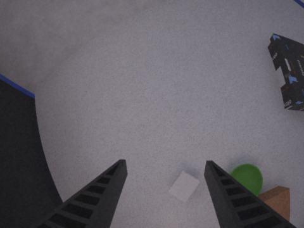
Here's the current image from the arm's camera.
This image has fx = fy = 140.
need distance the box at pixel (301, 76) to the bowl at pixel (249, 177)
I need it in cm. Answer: 32.8 centimetres
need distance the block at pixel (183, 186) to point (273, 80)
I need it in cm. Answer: 39.2 centimetres
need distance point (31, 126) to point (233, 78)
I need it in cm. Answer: 74.6 centimetres
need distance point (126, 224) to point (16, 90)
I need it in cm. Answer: 67.2 centimetres
